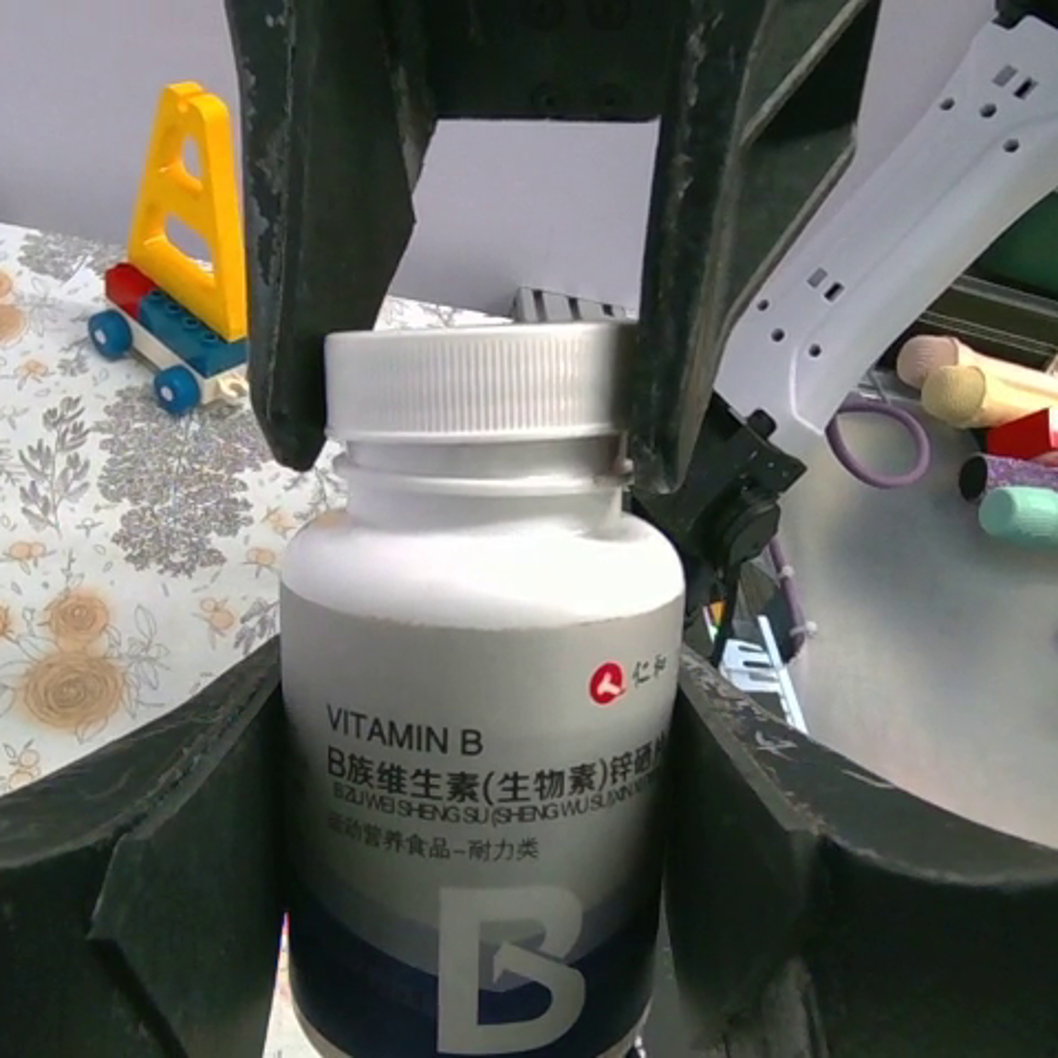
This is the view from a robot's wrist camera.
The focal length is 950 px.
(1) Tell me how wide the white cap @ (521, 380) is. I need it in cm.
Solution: 1.1 centimetres.
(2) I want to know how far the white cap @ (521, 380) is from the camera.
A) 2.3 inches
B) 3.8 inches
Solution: B
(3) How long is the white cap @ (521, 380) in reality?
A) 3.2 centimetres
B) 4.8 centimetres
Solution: A
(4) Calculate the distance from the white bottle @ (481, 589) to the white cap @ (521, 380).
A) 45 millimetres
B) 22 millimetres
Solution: B
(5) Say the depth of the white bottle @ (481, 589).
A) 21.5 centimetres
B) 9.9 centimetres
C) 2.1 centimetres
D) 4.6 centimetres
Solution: B
